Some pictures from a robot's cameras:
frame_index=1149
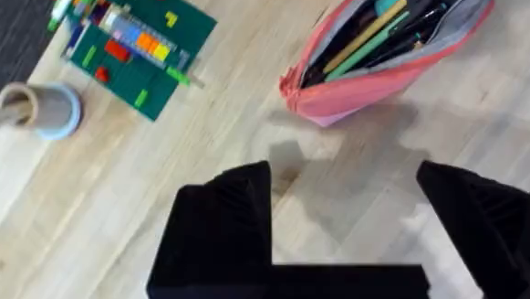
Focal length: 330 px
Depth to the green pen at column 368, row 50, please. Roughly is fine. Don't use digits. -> Three hundred sixty-three millimetres.
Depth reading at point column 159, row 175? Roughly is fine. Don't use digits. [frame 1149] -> Four hundred fifty-two millimetres.
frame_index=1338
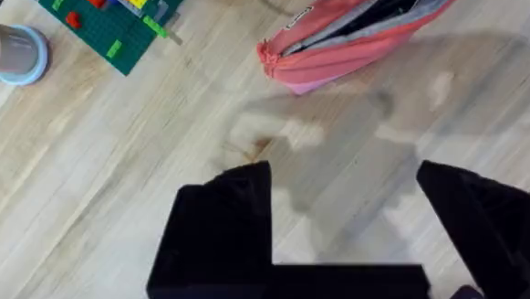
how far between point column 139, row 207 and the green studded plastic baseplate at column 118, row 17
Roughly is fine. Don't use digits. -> Two hundred forty-nine millimetres.
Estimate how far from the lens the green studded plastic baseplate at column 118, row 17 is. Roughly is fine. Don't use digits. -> Four hundred thirty-one millimetres.
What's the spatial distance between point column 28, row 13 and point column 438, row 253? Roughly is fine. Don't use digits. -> Six hundred fourteen millimetres.
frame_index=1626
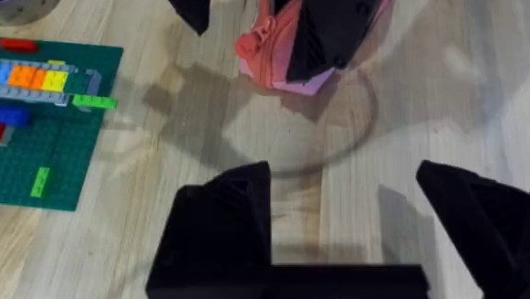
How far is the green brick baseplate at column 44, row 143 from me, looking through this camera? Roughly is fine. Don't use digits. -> Two hundred ninety millimetres.
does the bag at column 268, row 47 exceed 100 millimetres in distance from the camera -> Yes.
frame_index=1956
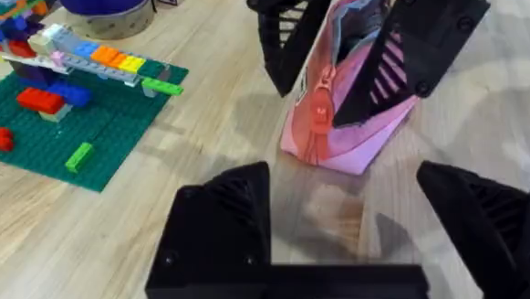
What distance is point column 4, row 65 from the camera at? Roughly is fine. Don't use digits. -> Three hundred forty millimetres.
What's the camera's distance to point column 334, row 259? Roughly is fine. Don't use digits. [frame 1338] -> Four hundred thirteen millimetres.
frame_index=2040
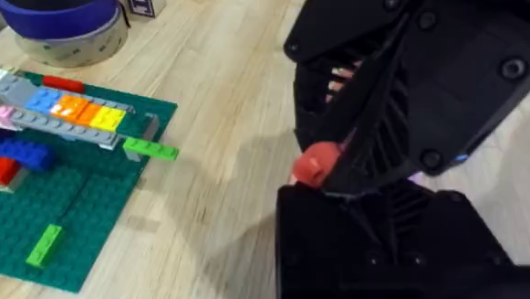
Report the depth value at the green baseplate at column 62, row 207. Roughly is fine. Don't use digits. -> Two hundred twenty-four millimetres.
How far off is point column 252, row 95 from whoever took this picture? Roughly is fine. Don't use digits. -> Three hundred nine millimetres.
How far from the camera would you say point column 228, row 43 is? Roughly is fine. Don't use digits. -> Three hundred fifty-three millimetres.
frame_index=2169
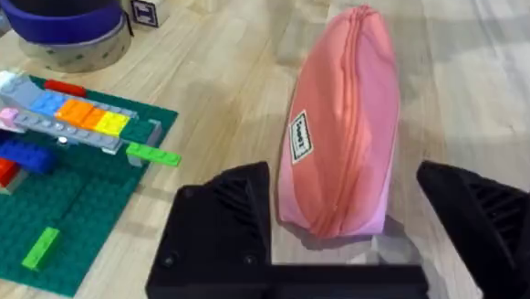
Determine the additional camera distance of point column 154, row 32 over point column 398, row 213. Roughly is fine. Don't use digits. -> One hundred eleven millimetres.
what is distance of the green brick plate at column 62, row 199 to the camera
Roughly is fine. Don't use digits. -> Two hundred thirty millimetres.
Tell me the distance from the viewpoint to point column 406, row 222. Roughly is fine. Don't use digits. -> Two hundred fifty-five millimetres.
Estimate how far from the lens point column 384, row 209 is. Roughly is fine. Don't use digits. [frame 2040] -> One hundred twenty millimetres.
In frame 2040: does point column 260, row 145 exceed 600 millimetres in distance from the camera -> No.
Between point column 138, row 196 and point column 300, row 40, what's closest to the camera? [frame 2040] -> Point column 300, row 40.
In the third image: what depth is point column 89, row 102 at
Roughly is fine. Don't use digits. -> Two hundred forty-seven millimetres.
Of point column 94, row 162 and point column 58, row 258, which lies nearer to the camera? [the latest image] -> Point column 58, row 258.
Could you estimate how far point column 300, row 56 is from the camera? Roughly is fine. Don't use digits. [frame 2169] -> Three hundred seventy-three millimetres.
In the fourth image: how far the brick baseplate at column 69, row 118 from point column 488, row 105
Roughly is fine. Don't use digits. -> Four hundred twenty-one millimetres.
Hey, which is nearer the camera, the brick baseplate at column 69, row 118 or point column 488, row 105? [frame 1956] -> The brick baseplate at column 69, row 118.
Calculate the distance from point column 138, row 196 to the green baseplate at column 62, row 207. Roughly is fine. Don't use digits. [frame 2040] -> Forty-seven millimetres.
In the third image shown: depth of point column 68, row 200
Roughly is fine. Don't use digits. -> Two hundred seventy-seven millimetres.
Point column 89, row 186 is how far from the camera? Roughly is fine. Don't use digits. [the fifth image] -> Two hundred thirty-six millimetres.
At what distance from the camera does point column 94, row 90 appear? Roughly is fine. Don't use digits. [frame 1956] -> Three hundred twenty-three millimetres.
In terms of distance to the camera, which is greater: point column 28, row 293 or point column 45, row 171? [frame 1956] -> Point column 45, row 171.
